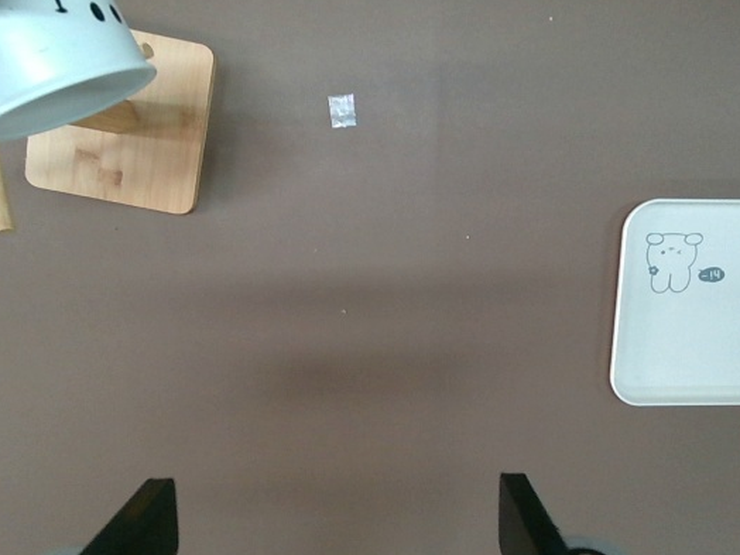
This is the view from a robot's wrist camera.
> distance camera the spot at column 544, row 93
Approximately 52.6 cm.
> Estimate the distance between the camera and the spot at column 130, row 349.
56.2 cm.
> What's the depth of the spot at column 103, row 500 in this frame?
59.2 cm.
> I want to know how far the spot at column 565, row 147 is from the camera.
53.6 cm or so.
